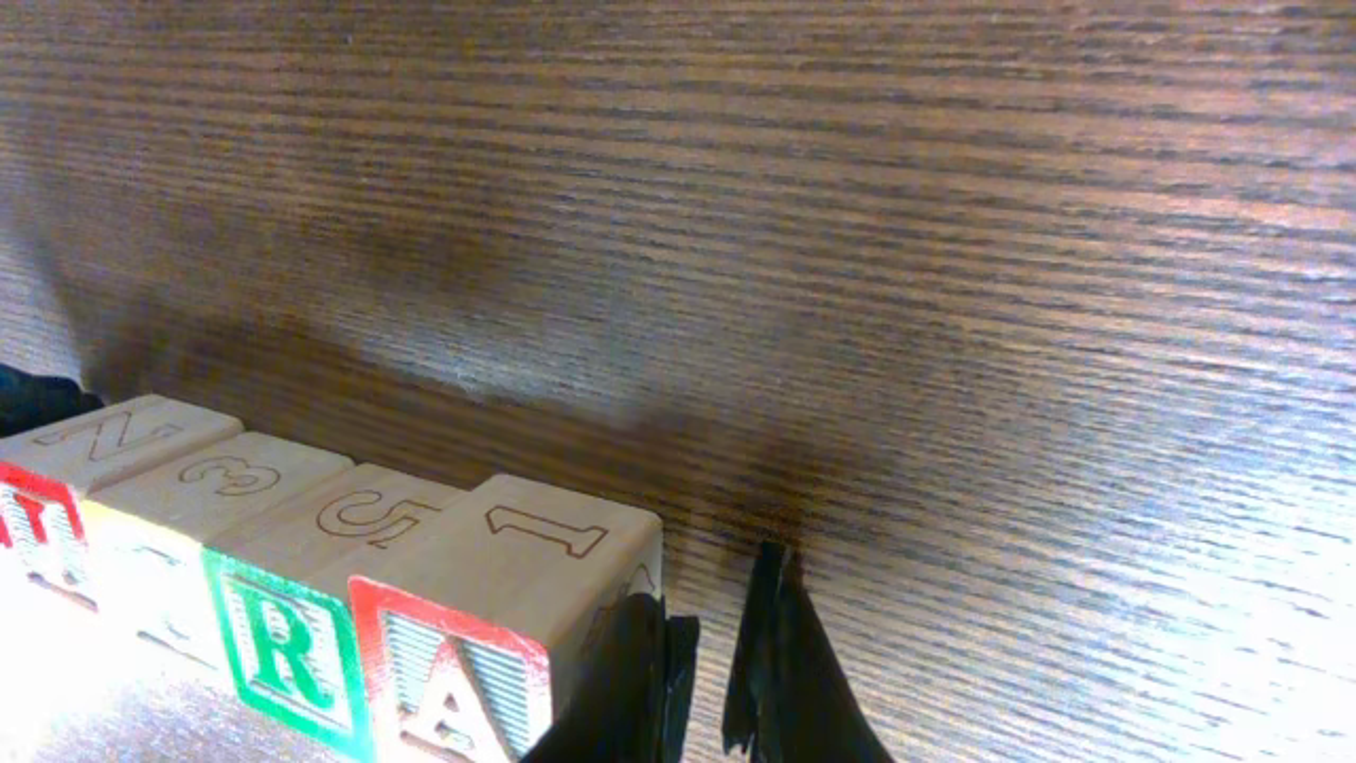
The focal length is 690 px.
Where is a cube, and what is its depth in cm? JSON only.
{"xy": [477, 611], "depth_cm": 8.1}
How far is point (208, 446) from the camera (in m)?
0.128
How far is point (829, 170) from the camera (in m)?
0.077
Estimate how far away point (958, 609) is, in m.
0.087
